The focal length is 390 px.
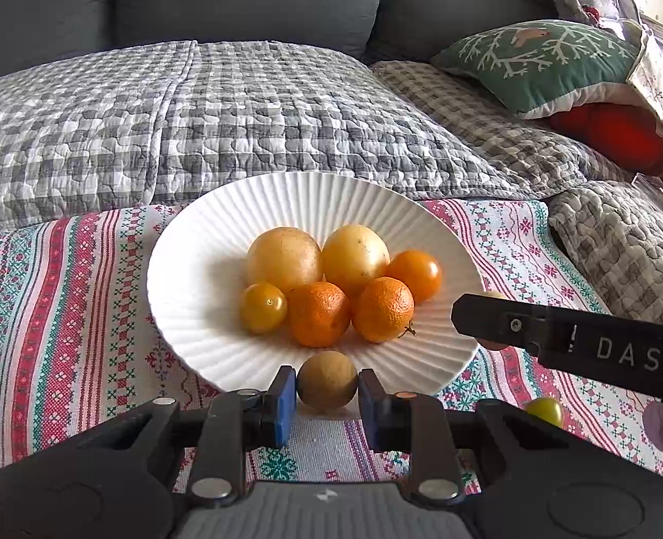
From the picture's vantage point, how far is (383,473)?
18.3cm

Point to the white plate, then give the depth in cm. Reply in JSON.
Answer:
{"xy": [194, 296], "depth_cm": 22.0}

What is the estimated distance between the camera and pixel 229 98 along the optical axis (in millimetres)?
374

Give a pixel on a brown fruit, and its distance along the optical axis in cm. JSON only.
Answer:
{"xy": [327, 381], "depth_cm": 14.1}

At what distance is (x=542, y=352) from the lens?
9.4cm

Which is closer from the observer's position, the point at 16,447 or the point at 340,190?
the point at 16,447

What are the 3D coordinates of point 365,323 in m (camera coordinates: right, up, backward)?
(0.019, -0.030, -0.211)

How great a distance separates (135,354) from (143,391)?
0.083 ft

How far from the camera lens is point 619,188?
38.6 cm

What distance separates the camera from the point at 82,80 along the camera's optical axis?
41.5 cm

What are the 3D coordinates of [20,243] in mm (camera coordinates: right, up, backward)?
(-258, 26, -244)

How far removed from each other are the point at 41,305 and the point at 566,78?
645 millimetres

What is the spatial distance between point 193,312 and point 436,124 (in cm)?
36.6

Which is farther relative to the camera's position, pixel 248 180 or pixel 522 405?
pixel 248 180

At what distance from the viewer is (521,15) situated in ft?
2.408

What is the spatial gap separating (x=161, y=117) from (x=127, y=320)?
7.86 inches

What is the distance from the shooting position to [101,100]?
0.326 m

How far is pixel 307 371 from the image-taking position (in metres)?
0.144

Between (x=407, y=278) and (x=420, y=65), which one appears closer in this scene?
(x=407, y=278)
